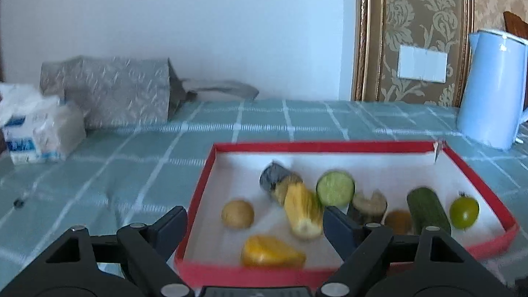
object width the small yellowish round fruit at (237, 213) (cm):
3
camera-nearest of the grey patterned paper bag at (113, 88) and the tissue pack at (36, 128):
tissue pack
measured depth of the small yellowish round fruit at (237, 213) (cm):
23
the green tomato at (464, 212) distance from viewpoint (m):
0.21
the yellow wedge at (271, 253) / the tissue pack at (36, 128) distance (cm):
39
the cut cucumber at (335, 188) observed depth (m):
0.22
